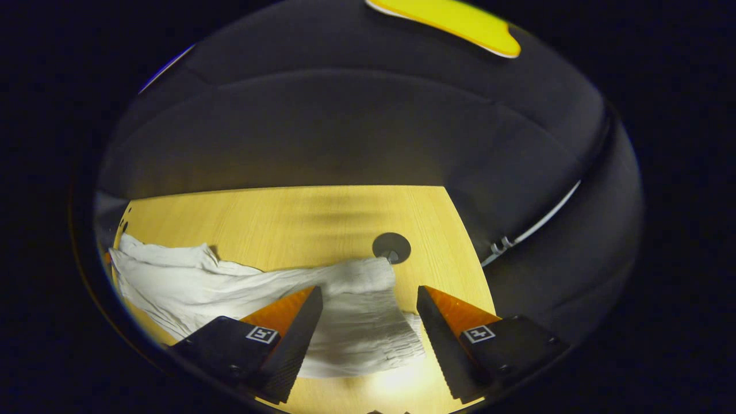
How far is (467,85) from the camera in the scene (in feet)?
0.454

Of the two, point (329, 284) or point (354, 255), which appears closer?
point (329, 284)

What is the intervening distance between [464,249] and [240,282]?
0.343 m

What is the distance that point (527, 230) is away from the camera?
34.4cm

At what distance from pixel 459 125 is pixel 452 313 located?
0.787ft

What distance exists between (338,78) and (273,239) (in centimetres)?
25.1

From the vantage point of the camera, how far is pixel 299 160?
0.246 m

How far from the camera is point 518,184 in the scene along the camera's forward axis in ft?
0.935

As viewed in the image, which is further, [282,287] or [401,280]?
[401,280]

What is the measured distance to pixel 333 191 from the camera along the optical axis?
323mm

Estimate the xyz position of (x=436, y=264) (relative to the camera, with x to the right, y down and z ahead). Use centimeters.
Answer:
(9.9, 8.7, 24.7)

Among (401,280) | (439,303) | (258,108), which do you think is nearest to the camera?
(439,303)

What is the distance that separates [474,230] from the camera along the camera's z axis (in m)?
0.435

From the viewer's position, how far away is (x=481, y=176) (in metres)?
0.302

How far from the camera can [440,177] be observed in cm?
31.7

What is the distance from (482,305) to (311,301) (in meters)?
0.236

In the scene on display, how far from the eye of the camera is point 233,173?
24.7 centimetres

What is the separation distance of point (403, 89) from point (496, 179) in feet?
0.879

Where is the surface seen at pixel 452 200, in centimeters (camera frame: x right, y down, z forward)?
(18.3, -2.8, 37.5)

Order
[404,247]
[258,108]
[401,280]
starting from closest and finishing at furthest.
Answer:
[258,108] < [401,280] < [404,247]

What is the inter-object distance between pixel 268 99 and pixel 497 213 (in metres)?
0.489

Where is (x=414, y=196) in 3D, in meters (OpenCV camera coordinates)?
(0.086, -0.033, 0.338)

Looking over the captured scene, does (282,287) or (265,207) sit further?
(265,207)
